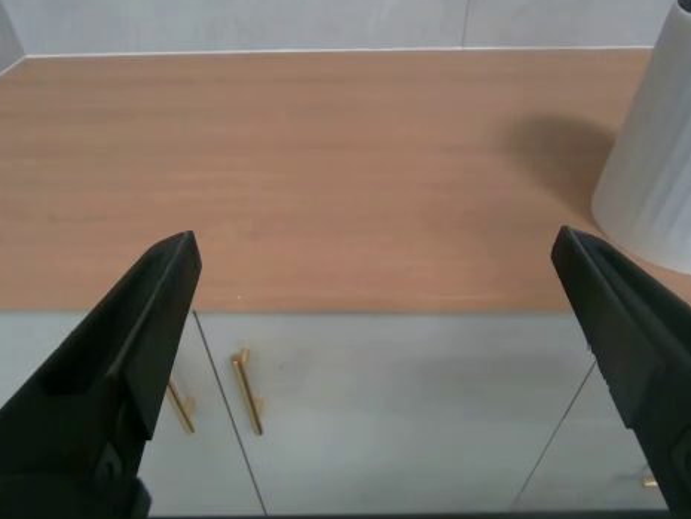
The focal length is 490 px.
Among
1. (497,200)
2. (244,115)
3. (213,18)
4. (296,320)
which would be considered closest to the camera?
(296,320)

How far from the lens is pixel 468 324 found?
0.421m

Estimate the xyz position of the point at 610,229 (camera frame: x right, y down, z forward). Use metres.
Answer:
(0.240, -0.027, 0.440)

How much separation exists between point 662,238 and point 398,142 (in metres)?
0.297

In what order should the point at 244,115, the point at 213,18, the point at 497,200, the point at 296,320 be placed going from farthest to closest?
1. the point at 213,18
2. the point at 244,115
3. the point at 497,200
4. the point at 296,320

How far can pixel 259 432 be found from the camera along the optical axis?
54.5cm

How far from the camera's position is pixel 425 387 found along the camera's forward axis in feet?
1.659

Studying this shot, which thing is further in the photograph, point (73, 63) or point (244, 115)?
point (73, 63)

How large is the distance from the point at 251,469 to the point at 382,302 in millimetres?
427

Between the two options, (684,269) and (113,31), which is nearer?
(684,269)

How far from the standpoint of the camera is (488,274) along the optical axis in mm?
419

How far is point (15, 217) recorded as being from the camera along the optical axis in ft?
1.606

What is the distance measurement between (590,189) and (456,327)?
22.6 centimetres

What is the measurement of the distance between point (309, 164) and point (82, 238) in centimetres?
24.5

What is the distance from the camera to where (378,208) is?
1.600ft

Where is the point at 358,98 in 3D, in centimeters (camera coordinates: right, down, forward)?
(1.8, -22.2, 67.6)

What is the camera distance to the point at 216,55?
0.801 m

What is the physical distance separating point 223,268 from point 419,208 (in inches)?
7.86

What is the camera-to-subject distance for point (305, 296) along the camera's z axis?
403mm

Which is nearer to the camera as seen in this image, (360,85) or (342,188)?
(342,188)

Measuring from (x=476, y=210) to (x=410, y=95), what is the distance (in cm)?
27.0

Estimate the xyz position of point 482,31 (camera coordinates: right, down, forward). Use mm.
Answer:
(225, -374, 802)

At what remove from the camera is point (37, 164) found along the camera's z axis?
561 millimetres
